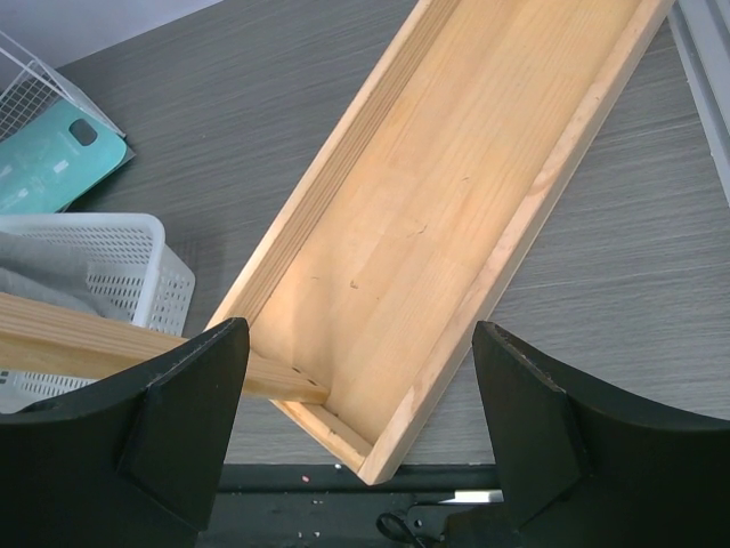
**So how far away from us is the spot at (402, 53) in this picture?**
50.5 cm

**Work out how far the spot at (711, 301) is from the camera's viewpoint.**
36.8 cm

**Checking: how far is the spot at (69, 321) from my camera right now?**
22.6 cm

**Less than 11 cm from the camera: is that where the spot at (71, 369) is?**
no

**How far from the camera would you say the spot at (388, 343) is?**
44.9 cm

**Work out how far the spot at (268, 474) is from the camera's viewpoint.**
46.3 cm

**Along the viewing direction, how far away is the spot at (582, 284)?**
40.7 cm

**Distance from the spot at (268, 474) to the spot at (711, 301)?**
44.2 cm

